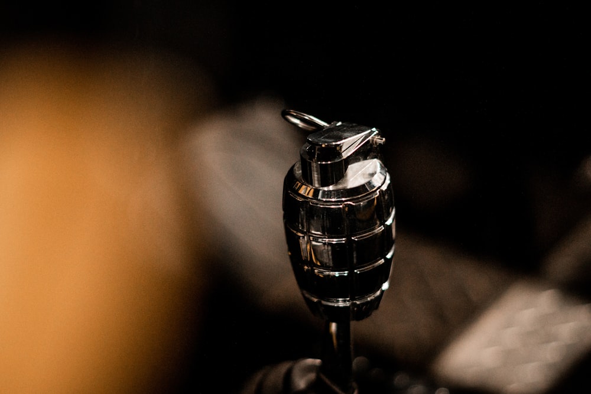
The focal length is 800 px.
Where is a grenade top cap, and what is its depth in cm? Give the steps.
Location: (336, 152)
Opposite edges: (301, 172), (376, 129)
Span in pixels = √((376 - 301)² + (172 - 129)²) = 86 px
Actual span ≈ 3.7 cm
Depth = focal length · actual span / span in pixels = 800 · 3.7 / 86 = 34.4 cm
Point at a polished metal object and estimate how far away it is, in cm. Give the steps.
Location: (339, 218)
Opposite edges: (332, 123), (346, 321)
Span in pixels = √((346 - 332)² + (321 - 123)²) = 198 px
Actual span ≈ 8.8 cm
Depth = focal length · actual span / span in pixels = 800 · 8.8 / 198 = 35.6 cm
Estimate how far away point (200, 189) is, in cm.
39.9
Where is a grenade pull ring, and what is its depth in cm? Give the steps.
Location: (303, 120)
Opposite edges: (281, 113), (327, 126)
Span in pixels = √((327 - 281)² + (126 - 113)²) = 48 px
Actual span ≈ 2.2 cm
Depth = focal length · actual span / span in pixels = 800 · 2.2 / 48 = 36.7 cm
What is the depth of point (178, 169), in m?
0.387
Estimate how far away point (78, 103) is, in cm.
34.5
